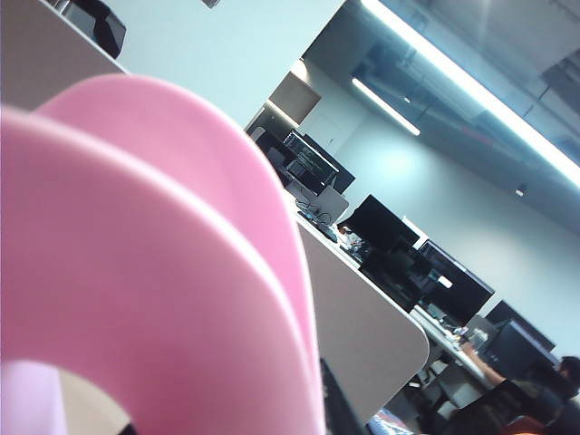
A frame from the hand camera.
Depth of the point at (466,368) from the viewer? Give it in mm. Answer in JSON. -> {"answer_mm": 3338}
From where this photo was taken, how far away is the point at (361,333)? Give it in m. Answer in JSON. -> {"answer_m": 0.499}
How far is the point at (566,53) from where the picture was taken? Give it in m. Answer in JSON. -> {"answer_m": 2.934}
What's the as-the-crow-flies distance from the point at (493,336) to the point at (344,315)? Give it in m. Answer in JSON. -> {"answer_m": 3.632}
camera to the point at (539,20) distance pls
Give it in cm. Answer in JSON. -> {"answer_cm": 287.2}
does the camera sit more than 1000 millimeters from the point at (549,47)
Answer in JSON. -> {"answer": true}
